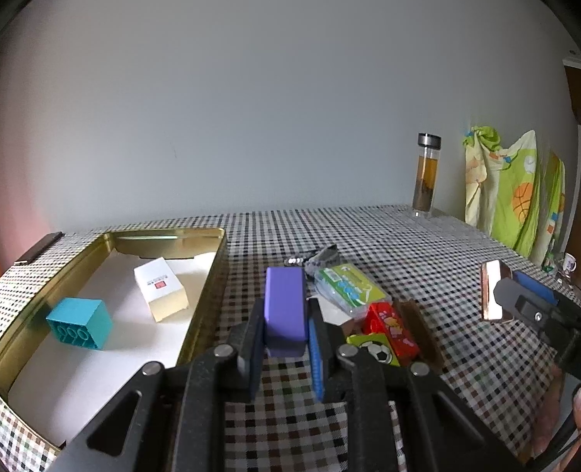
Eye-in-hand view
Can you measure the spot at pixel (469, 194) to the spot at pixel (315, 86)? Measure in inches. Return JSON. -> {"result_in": 22.2}
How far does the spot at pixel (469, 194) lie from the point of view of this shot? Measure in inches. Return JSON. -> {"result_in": 23.0}
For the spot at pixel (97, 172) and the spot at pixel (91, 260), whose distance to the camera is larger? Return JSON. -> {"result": "spot at pixel (97, 172)"}
